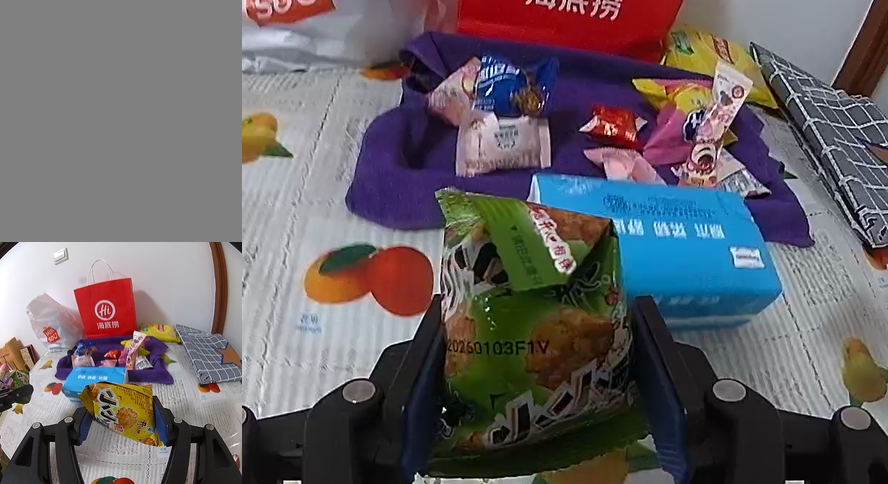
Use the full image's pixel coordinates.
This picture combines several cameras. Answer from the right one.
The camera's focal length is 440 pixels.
Determine the physical width of the green snack packet at (x=531, y=327). Answer in m. 0.040 m.
What distance separates the purple towel at (x=406, y=169) from the camera in m? 0.280 m.
